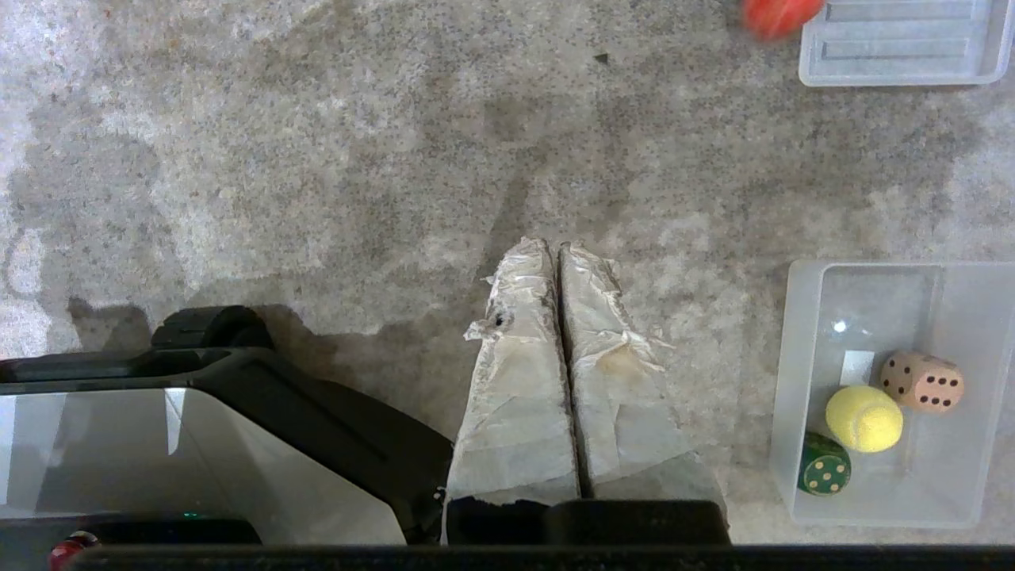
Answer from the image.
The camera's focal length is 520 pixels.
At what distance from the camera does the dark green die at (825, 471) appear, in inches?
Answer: 20.8
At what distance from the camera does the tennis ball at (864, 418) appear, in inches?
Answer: 20.2
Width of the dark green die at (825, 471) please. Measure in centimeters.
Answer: 5.2
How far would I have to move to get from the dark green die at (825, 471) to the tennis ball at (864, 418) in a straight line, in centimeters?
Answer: 6.8
